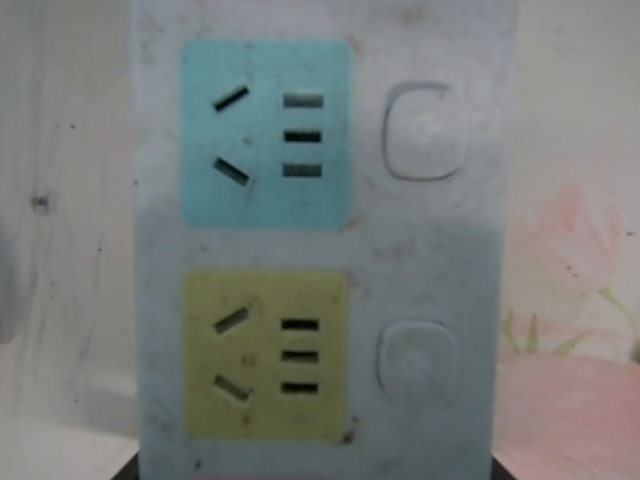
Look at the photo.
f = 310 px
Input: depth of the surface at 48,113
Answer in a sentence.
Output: That's 9.2cm.
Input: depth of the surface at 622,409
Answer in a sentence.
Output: That's 9.6cm.
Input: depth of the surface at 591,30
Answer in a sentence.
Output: That's 9.3cm.
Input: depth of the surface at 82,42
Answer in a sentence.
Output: That's 9.2cm.
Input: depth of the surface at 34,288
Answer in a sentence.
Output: That's 9.3cm.
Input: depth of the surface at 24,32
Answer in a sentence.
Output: That's 9.2cm.
